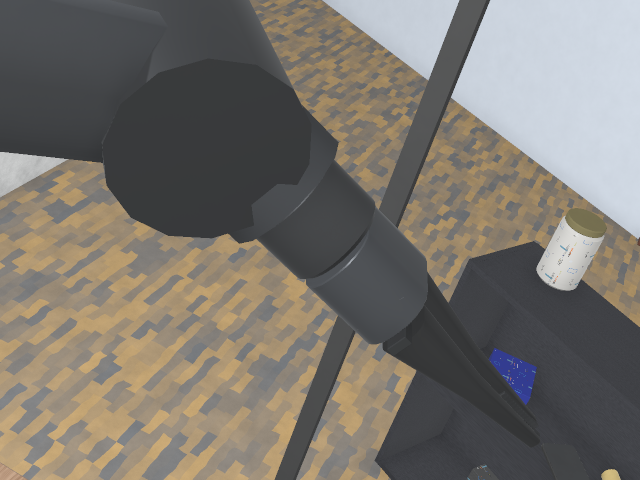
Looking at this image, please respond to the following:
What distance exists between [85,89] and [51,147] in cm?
3.3

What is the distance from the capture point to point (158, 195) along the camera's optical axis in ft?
1.44

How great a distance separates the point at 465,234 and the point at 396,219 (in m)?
1.63

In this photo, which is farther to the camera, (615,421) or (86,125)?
(615,421)

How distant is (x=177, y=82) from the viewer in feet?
1.33

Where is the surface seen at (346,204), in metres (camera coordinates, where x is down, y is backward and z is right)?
(-0.018, -0.479, 0.014)

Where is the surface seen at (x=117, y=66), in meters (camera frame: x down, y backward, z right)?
(-0.076, -0.404, -0.089)

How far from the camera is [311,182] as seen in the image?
1.513 ft

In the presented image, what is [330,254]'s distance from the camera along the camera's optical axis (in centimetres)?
47.9

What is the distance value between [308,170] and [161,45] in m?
0.10

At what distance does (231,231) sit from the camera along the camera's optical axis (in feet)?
1.53

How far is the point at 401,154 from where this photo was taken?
4.631ft

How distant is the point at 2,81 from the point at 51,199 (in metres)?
2.28

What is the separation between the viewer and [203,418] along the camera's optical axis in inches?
81.55

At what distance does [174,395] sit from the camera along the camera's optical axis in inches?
82.78

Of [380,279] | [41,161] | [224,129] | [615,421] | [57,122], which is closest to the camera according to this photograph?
[57,122]

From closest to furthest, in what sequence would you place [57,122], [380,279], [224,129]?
[57,122]
[224,129]
[380,279]

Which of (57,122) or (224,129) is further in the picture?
(224,129)

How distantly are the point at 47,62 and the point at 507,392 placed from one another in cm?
33.3

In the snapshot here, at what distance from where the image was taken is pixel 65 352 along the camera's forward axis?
211.5 cm

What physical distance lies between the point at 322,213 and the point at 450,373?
0.12 m

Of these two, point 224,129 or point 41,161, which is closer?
point 224,129

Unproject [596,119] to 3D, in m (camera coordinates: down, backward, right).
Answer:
(-0.447, -3.423, 1.027)
